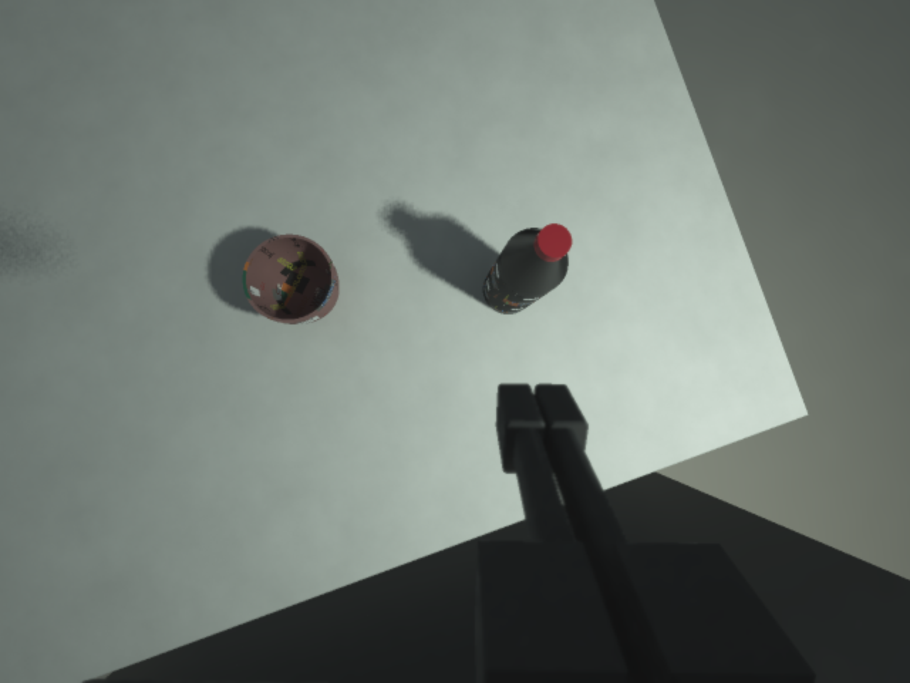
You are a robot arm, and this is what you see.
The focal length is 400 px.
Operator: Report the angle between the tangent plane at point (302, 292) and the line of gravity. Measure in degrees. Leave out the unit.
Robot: 90
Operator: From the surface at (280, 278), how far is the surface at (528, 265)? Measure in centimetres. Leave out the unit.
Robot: 32.4
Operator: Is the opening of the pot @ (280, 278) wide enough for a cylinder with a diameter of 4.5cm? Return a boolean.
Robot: True
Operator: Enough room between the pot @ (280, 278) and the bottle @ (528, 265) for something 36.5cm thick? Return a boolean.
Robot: False
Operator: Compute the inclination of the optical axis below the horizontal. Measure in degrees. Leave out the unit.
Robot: 84
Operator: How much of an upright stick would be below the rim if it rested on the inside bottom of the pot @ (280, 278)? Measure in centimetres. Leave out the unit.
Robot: 7.5
